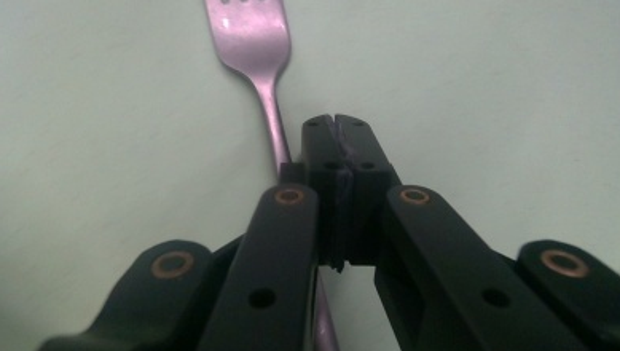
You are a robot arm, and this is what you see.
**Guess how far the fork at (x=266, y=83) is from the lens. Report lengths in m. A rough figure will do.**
0.11 m

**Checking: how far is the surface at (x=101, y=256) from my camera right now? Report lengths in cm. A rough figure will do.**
10 cm

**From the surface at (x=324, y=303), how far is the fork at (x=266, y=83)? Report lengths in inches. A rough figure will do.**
3 in

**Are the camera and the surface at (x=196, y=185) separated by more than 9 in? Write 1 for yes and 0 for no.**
0

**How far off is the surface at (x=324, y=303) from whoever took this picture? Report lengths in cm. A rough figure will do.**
11 cm

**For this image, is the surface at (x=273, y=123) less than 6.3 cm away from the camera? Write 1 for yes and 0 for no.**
0

